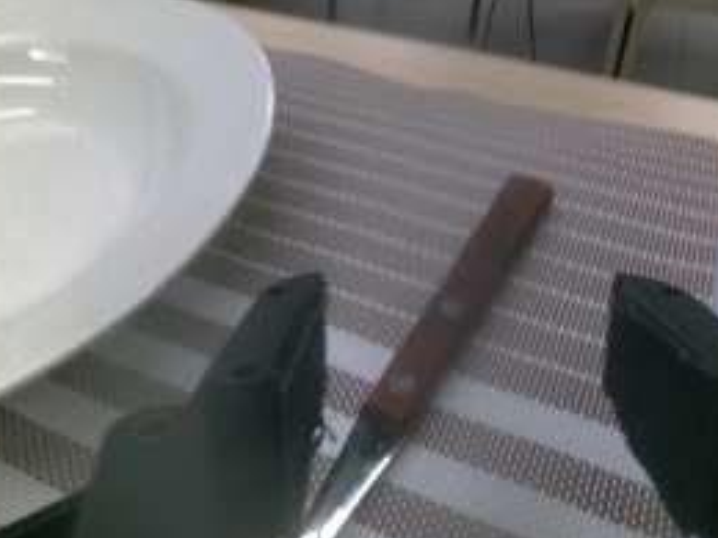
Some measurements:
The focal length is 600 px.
Looking at this photo's reflection in a mirror, which side of the picture is the striped placemat seen at column 515, row 522 on, left or right?

Left.

Scanning the photo from its left edge to its right, does the centre come before or after the white plate seen at column 51, row 114?

After.

